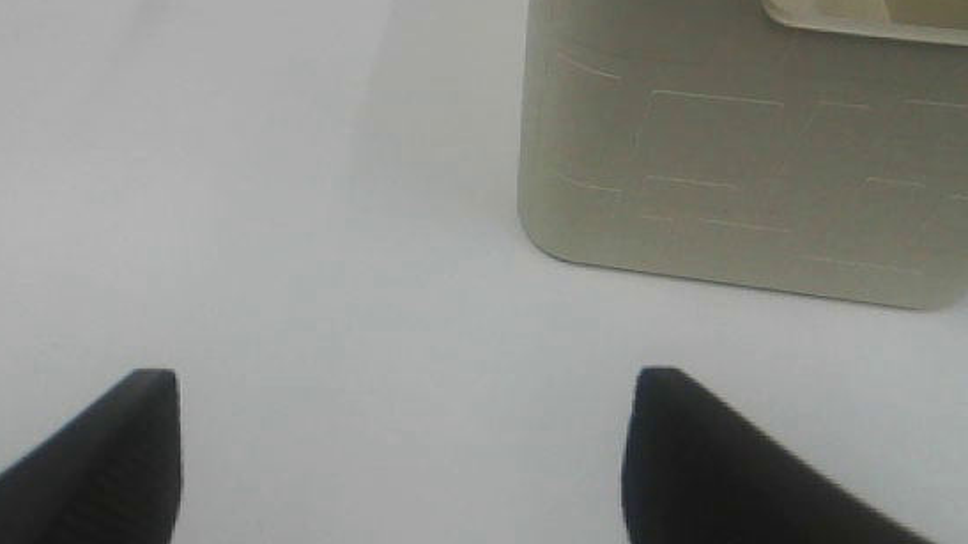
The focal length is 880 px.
Q: Please report the distance between the fingertips and the beige basket @ 737,142.
A: 15.5 inches
B: 10.3 inches
A: B: 10.3 inches
